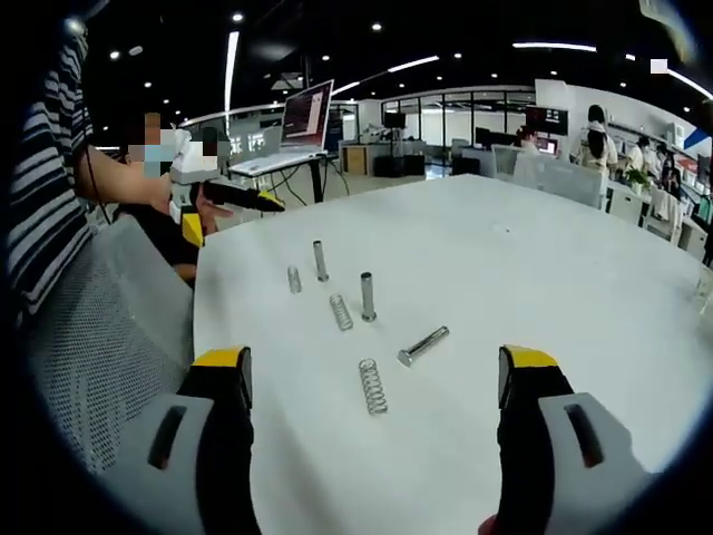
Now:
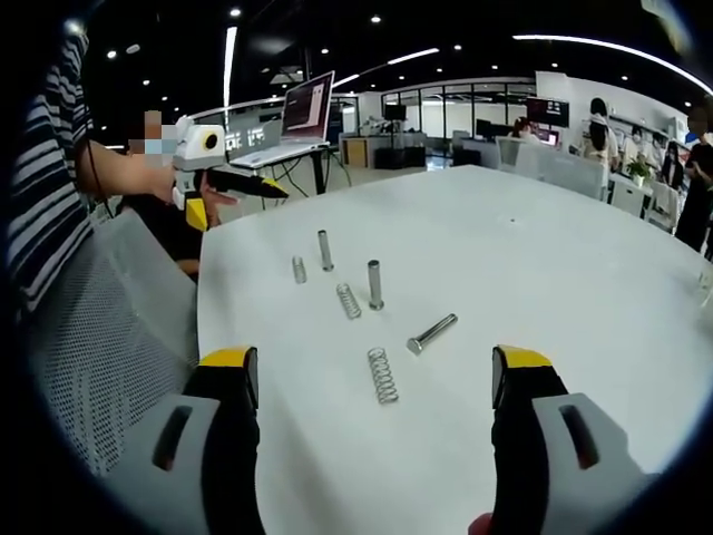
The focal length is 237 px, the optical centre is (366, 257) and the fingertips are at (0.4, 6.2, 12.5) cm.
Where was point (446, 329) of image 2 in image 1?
[438, 342]
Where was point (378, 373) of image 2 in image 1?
[368, 384]
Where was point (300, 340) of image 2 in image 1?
[294, 349]
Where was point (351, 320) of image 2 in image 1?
[343, 331]
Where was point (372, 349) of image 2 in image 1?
[363, 360]
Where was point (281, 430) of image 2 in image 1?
[278, 437]
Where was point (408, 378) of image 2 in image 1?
[398, 389]
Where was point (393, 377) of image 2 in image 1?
[383, 388]
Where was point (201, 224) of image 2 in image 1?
[196, 239]
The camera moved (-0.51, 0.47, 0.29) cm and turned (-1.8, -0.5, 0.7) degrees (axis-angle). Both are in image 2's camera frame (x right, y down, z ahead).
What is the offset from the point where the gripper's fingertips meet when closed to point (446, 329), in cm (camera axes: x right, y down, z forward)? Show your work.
In image 1: (438, 342)
Lens distortion: small
With the camera's turn undone = (438, 342) rotated by (1.8, 0.5, -0.7) degrees = (440, 333)
Disparity in x = 440 - 446 = -6 px, too small to triangulate
Estimated depth ≈ 22.5 cm
Right of the camera ≈ 8.3 cm
Down from the camera ≈ 7.4 cm
From the fingertips = (right, down, depth) - fingertips = (8.3, 7.4, 22.5) - (0.4, 6.2, 12.5) = (7.9, 1.2, 10.0) cm
Between the fingers? no
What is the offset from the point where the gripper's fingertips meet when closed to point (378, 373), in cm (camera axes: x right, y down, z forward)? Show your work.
In image 1: (368, 384)
Lens distortion: small
With the camera's turn undone = (368, 384) rotated by (1.8, 0.5, -0.7) degrees = (372, 375)
Disparity in x = 372 - 378 = -6 px, too small to triangulate
Estimated depth ≈ 18.6 cm
Right of the camera ≈ 1.0 cm
Down from the camera ≈ 10.0 cm
From the fingertips = (right, down, depth) - fingertips = (1.0, 10.0, 18.6) - (0.4, 6.2, 12.5) = (0.6, 3.8, 6.1) cm
Between the fingers? no
